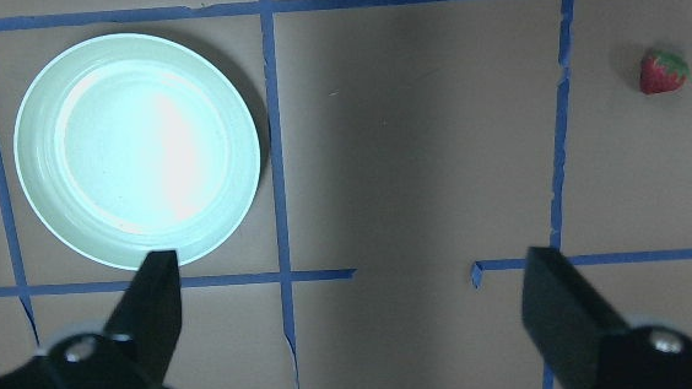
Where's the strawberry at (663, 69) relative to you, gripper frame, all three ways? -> 25.4 cm to the right, 2.2 cm up and 29.8 cm forward, gripper frame.
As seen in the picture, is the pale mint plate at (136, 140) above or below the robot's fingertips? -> In the picture, the pale mint plate at (136, 140) is above the robot's fingertips.
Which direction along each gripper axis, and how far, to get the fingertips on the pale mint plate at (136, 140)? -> The hand-frame displacement from the fingertips to the pale mint plate at (136, 140) is 16.1 cm to the left, 3.9 cm down and 31.1 cm forward.
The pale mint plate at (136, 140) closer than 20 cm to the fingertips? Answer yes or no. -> No
